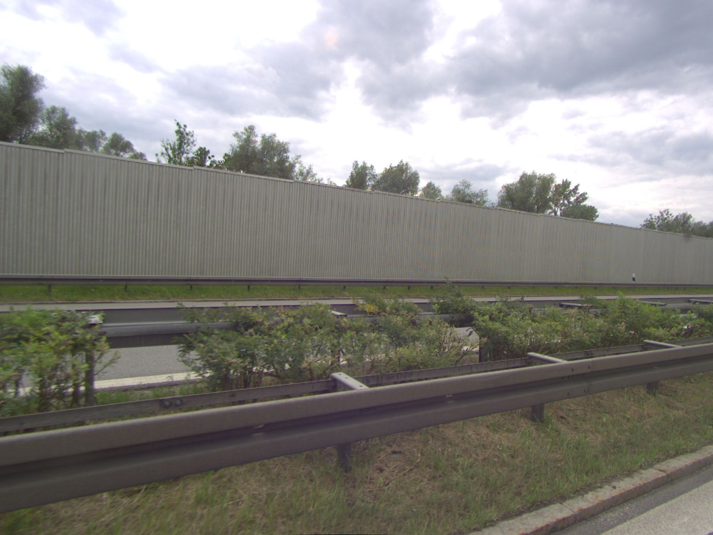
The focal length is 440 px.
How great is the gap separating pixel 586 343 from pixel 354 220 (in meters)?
15.5

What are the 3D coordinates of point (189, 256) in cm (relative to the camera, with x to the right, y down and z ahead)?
(-621, -41, 1611)

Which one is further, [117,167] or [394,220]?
[394,220]

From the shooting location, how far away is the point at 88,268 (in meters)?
14.4

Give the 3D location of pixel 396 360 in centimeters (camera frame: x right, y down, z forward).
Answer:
(32, 70, 346)

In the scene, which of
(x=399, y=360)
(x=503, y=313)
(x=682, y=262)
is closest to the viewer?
(x=399, y=360)

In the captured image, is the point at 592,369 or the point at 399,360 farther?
the point at 592,369

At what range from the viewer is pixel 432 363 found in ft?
11.7

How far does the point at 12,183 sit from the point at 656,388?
16.7 meters

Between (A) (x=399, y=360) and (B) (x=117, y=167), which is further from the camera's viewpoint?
(B) (x=117, y=167)

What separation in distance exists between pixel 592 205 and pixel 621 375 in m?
73.2

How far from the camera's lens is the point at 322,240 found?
19015 mm

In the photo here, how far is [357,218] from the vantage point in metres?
19.9

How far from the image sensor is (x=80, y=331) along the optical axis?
2852mm

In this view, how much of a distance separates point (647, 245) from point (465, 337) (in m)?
37.0

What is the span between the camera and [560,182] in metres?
70.3

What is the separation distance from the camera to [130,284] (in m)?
13.9

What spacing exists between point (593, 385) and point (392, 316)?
5.80 ft

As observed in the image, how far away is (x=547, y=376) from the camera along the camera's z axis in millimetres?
3537

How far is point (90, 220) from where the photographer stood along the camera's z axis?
1442cm

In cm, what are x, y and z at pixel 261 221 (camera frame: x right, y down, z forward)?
(-383, -176, 1751)

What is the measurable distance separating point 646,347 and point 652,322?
1.87 meters

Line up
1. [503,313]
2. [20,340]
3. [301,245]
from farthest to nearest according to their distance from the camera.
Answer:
[301,245], [503,313], [20,340]
